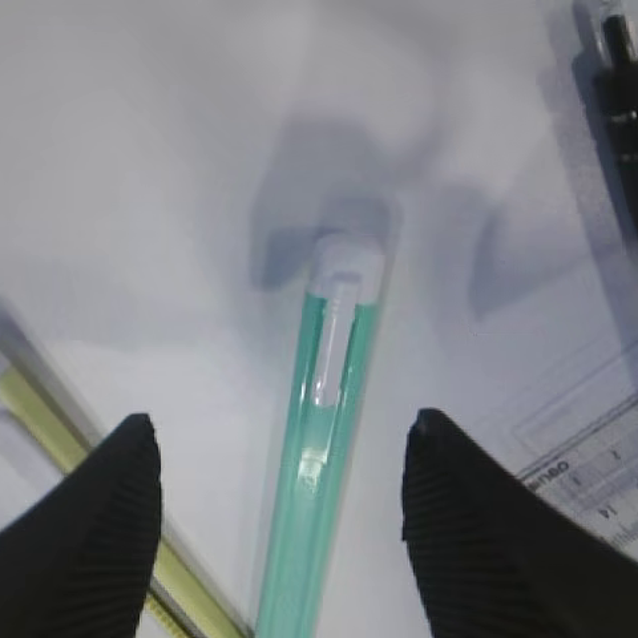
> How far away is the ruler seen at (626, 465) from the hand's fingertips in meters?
0.080
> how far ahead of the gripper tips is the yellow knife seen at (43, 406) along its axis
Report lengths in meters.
0.041
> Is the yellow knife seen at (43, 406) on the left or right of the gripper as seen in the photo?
left
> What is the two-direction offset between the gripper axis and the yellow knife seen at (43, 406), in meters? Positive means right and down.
-0.058, 0.021
